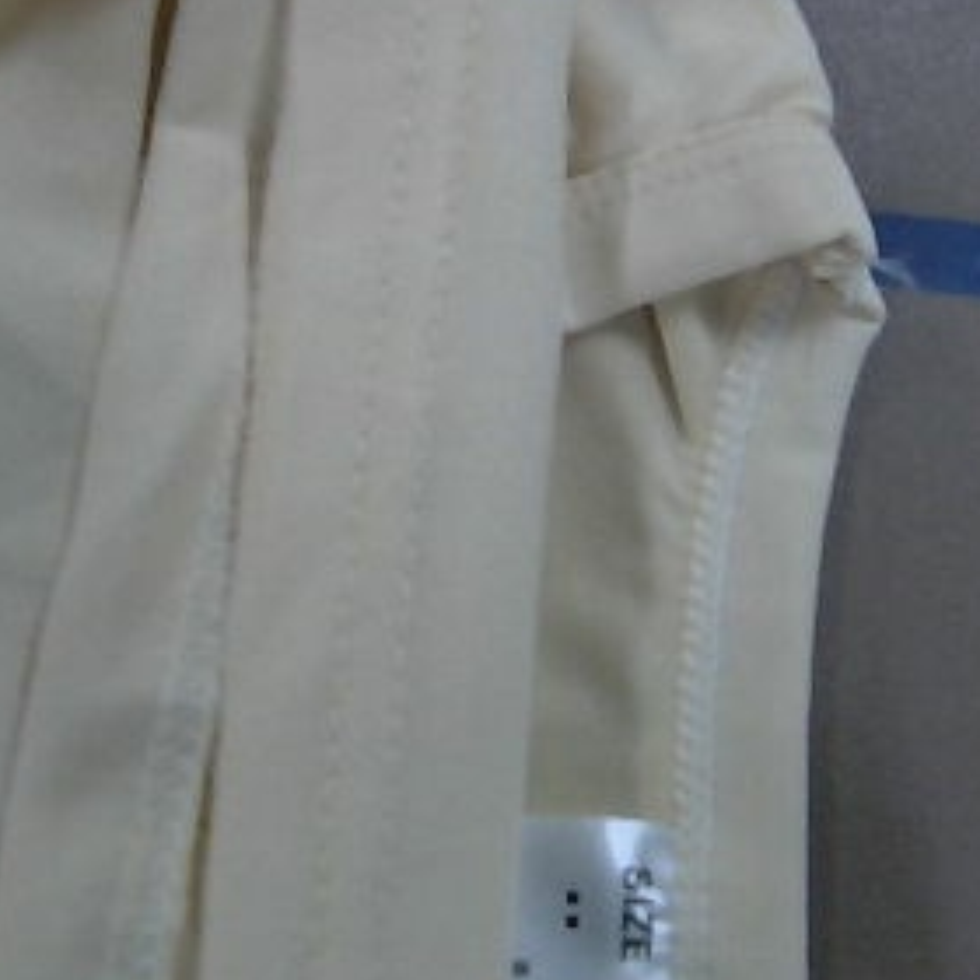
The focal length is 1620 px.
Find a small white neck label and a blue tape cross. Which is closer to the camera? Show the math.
Small white neck label: at (596, 894), depth ~ 17.7 cm
Blue tape cross: at (929, 253), depth ~ 20.7 cm
Compare the depths: 17.7 < 20.7
Closer: small white neck label
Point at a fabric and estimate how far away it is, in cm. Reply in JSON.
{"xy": [145, 313], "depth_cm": 17.7}
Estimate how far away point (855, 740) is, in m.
0.191
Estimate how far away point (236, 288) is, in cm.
18.0
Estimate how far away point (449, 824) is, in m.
0.173
